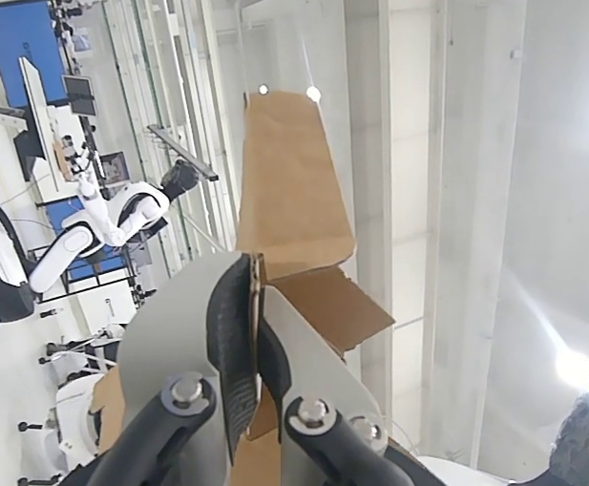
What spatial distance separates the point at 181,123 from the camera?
6594mm

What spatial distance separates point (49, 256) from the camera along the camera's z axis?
2.79 m

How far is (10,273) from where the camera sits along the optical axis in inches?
102.70

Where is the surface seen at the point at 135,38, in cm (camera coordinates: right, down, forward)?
(-218.6, -281.3, 633.2)

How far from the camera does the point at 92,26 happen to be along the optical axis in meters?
6.10

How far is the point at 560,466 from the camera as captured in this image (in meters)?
0.47

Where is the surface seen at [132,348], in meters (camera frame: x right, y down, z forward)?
(-0.036, 0.023, 0.098)

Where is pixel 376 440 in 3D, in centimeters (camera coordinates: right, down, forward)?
(1.5, 3.6, 8.2)

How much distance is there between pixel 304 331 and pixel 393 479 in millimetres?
43

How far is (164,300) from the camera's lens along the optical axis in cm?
10.7

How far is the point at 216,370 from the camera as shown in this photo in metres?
0.10

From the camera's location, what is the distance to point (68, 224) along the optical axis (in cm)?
281.3

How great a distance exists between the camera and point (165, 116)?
655.0 centimetres
